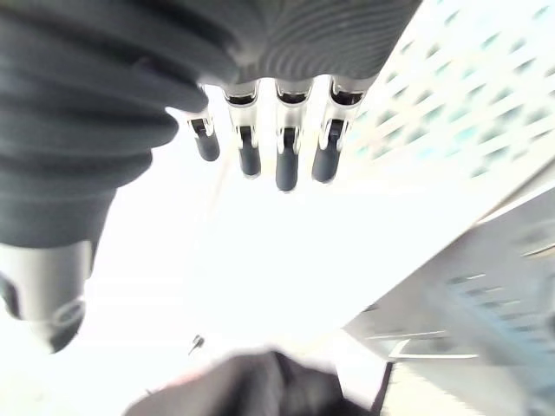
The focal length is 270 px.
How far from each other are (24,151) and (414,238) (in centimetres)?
19.8

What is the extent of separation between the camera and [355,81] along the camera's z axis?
8.6 centimetres

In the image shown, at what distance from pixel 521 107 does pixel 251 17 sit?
0.447 feet

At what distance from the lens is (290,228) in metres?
0.232

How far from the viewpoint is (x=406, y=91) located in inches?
5.56

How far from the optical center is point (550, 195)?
0.440 ft

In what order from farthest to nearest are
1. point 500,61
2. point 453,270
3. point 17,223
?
point 453,270, point 500,61, point 17,223

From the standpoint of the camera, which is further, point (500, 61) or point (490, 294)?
point (490, 294)

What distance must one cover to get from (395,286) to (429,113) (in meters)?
0.146

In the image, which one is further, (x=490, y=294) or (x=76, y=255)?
(x=490, y=294)

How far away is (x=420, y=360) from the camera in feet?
1.055

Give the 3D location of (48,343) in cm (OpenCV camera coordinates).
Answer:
(-8.5, 4.9, 10.8)

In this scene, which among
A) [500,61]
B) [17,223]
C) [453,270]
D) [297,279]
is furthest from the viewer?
[297,279]

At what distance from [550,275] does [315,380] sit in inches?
6.08

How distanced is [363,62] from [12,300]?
0.130 m

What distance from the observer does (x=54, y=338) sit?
106mm

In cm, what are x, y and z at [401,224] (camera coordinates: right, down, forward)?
(9.2, 0.3, 18.2)

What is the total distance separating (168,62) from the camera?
55 millimetres

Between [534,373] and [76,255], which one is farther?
[534,373]

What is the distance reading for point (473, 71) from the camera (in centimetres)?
12.4

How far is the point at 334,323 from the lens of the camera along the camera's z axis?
27.5 cm

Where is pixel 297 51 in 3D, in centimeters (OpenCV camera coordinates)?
(0.9, -4.5, 7.4)

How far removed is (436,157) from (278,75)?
0.368 feet
